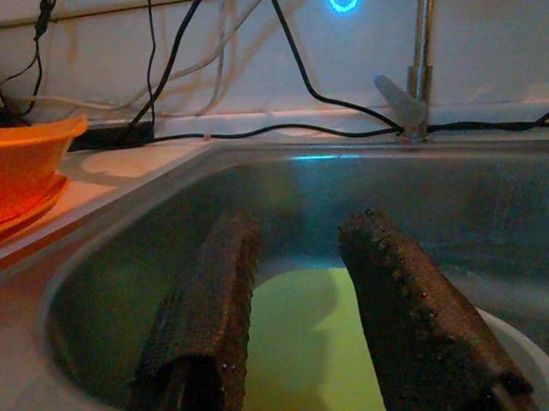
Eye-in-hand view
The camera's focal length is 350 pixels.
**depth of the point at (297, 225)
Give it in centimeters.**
43.3 cm

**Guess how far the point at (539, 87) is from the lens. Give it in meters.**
0.409 m

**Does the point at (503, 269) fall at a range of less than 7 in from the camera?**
nope

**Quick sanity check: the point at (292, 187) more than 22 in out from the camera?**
nope

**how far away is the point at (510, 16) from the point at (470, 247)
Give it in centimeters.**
26.9 cm

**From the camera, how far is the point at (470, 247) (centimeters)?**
39.1 cm

